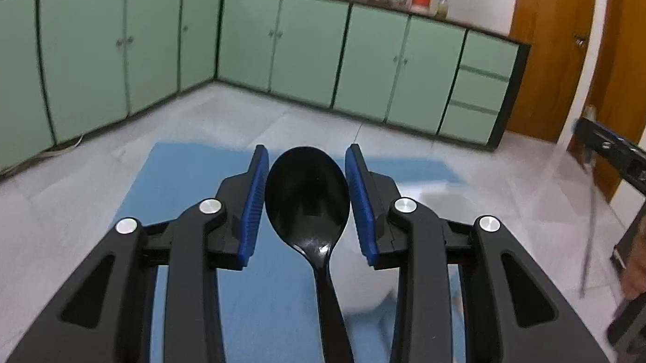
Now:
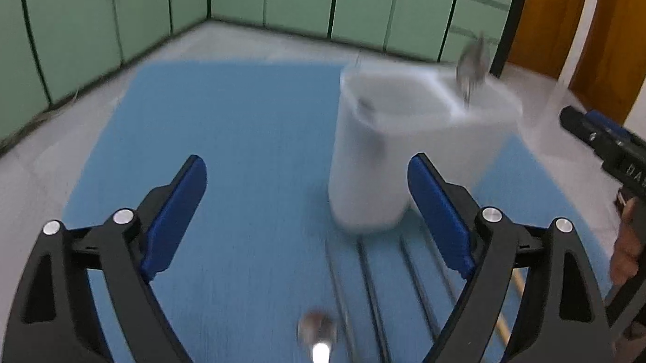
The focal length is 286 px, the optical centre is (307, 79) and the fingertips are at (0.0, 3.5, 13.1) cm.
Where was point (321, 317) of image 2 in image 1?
out of view
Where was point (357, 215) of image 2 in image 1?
[346, 299]
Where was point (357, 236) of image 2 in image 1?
[346, 316]
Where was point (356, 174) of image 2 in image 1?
[350, 259]
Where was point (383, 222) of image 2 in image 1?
[368, 304]
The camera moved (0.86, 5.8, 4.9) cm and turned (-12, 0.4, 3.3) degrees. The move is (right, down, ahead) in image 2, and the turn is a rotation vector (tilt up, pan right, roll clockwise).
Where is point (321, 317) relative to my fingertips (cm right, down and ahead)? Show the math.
In image 1: out of view, so can't triangulate
Estimated depth ≈ 14.1 cm
Right of the camera ≈ 0.9 cm
Down from the camera ≈ 16.0 cm
From the fingertips = (right, down, depth) − fingertips = (0.9, 16.0, 14.1) − (0.0, 3.5, 13.1) = (0.9, 12.5, 1.0) cm
Between the fingers? no
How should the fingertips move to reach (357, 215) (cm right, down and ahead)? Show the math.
In image 1: (346, 299)
Lens distortion: too large to triangulate
Estimated depth ≈ 20.4 cm
Right of the camera ≈ 3.9 cm
Down from the camera ≈ 10.7 cm
From the fingertips = (right, down, depth) − fingertips = (3.9, 10.7, 20.4) − (0.0, 3.5, 13.1) = (3.9, 7.2, 7.3) cm
Between the fingers? no
